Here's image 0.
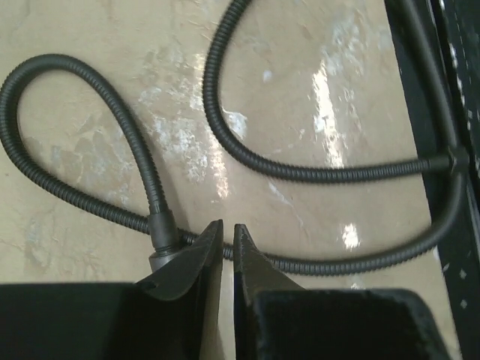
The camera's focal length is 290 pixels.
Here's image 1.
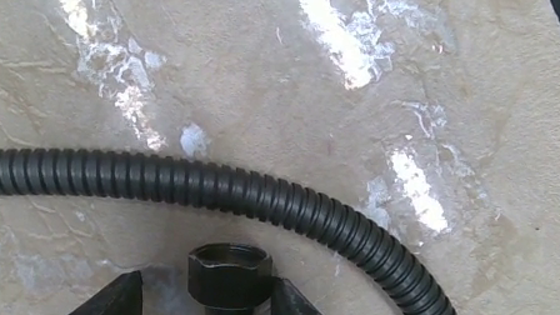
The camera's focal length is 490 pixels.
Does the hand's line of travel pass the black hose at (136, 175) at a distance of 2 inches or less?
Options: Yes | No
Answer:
Yes
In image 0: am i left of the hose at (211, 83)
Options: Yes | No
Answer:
No
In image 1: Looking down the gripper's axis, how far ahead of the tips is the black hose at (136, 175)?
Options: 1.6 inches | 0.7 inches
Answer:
0.7 inches
